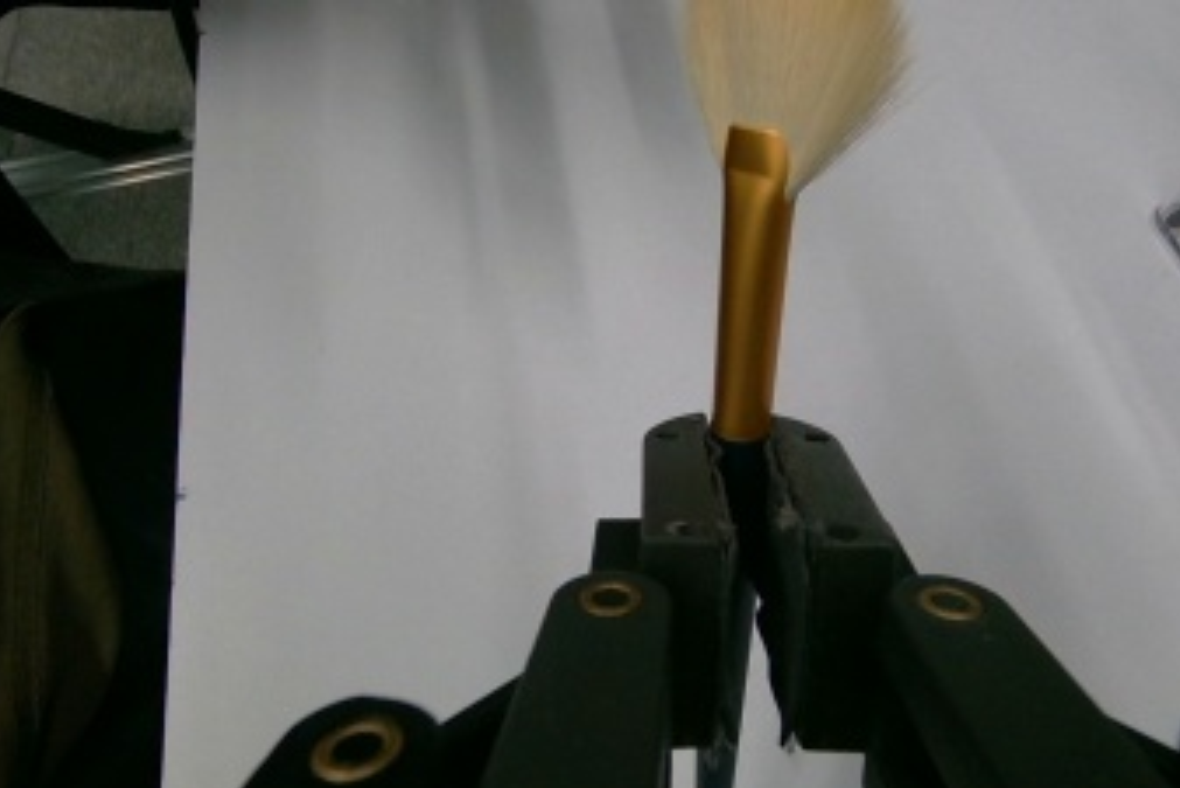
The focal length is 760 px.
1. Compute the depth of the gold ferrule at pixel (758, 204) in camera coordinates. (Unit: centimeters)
8.4cm.
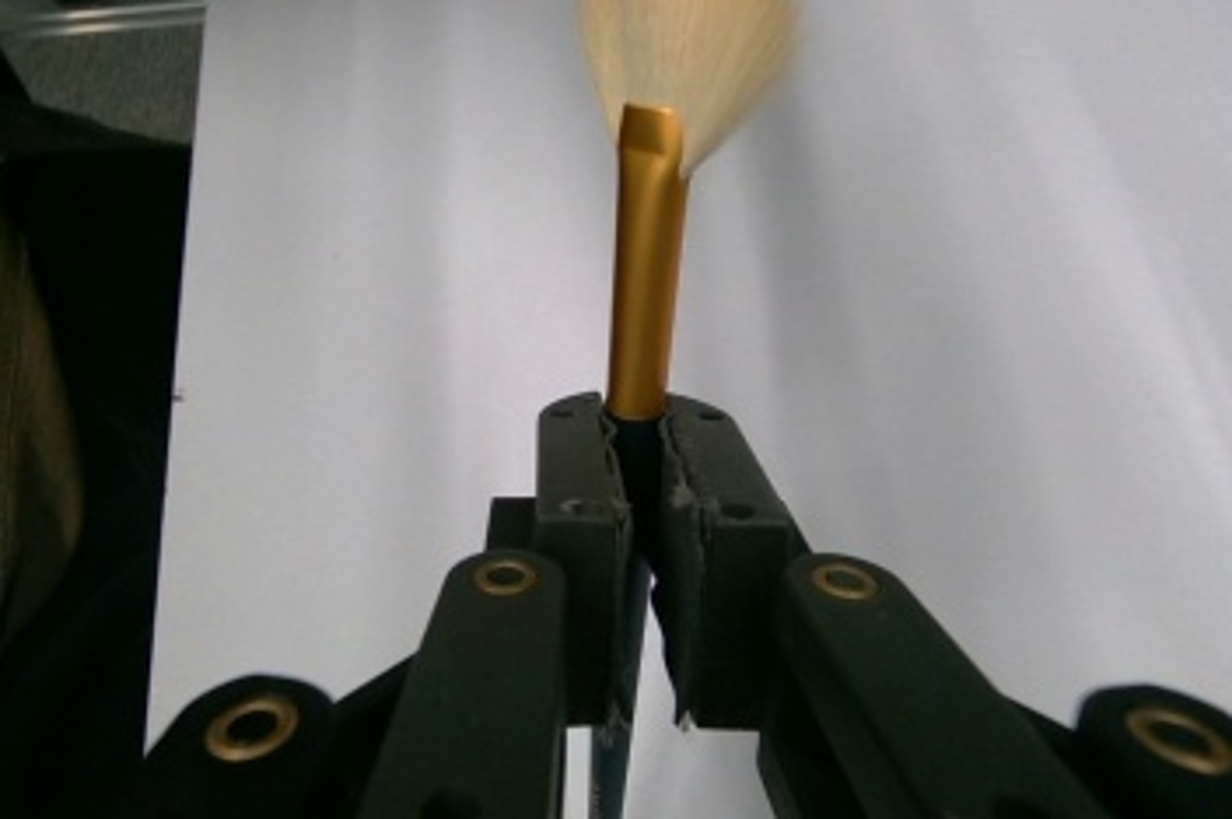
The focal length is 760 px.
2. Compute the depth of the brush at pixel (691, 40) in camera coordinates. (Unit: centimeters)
8.3cm.
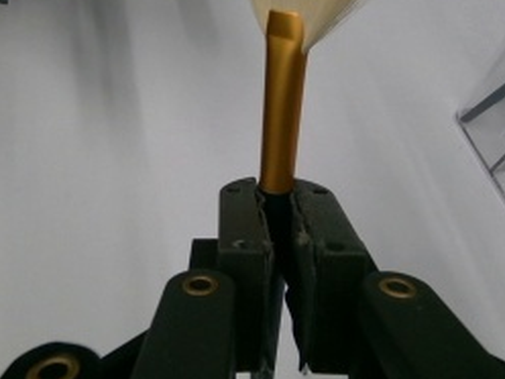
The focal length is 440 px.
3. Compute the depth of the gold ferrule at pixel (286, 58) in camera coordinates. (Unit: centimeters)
8.4cm.
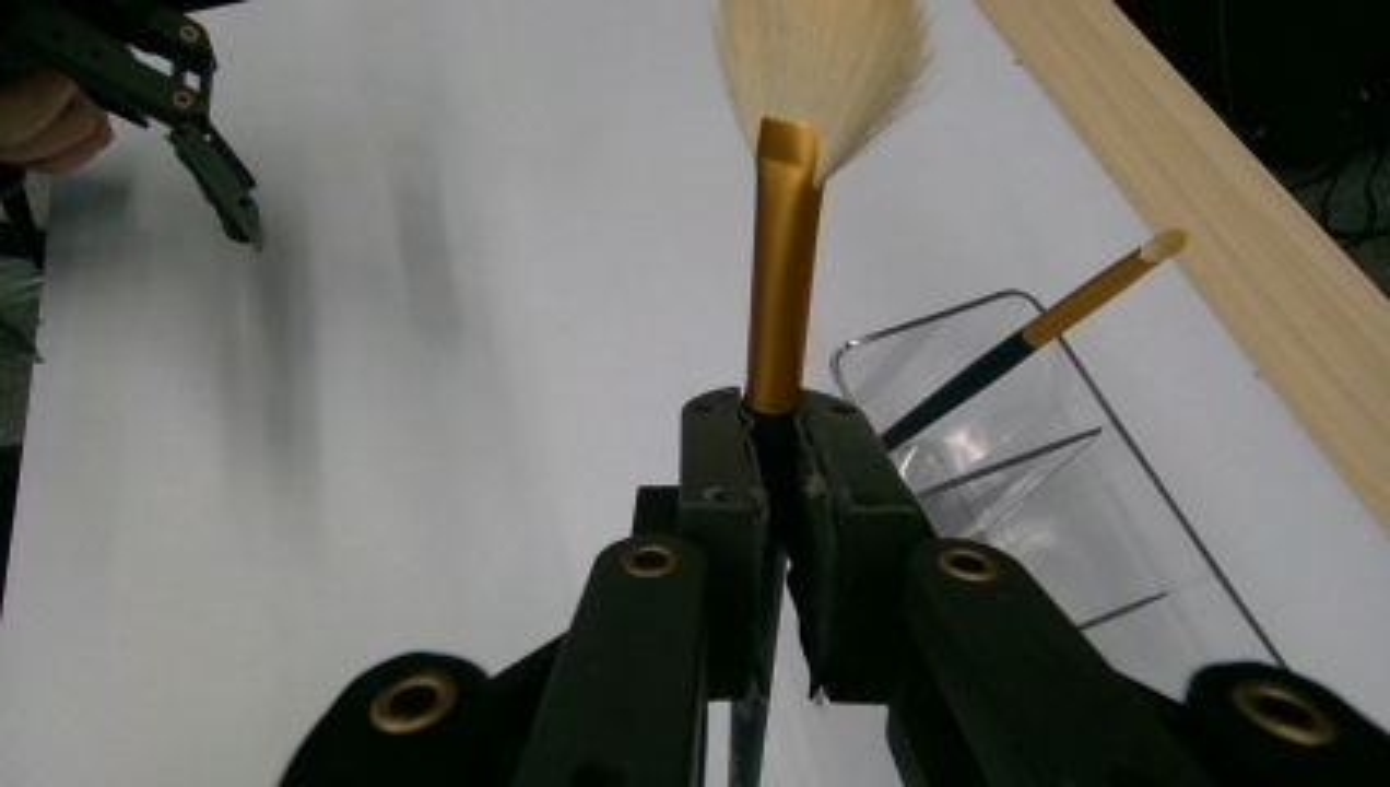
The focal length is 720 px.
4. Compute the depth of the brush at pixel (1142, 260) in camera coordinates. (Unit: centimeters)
16.4cm.
